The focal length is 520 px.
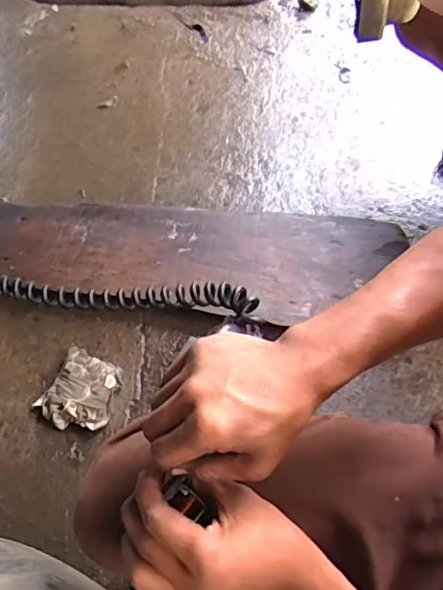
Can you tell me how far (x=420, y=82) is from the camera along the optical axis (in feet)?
3.806

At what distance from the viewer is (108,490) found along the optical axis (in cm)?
40.8

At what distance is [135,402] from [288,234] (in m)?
0.445

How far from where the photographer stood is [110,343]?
3.095 feet

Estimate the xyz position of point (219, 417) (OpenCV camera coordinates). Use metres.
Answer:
(-0.001, 0.078, 0.323)

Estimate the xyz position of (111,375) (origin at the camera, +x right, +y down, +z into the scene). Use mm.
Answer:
(-192, 142, 881)

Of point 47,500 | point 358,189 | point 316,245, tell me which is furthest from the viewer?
point 358,189

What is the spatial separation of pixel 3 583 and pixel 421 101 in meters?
1.209

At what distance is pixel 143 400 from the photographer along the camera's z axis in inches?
34.06

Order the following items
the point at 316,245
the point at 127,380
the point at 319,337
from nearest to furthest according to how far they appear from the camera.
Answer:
1. the point at 319,337
2. the point at 127,380
3. the point at 316,245

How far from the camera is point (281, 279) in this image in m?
0.948

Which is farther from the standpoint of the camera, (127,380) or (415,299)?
(127,380)

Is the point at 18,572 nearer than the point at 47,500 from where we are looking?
Yes

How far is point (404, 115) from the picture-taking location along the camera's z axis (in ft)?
4.026

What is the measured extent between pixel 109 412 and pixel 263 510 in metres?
0.525

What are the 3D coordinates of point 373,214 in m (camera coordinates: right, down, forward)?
(0.319, -0.168, 1.119)

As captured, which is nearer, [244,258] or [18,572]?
[18,572]

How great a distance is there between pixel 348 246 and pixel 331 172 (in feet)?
0.995

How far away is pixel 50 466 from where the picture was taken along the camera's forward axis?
78.1cm

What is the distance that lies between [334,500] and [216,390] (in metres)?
0.146

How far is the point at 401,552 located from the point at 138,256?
2.488ft

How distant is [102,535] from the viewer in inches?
15.71

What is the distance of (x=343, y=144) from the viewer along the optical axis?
4.318 feet
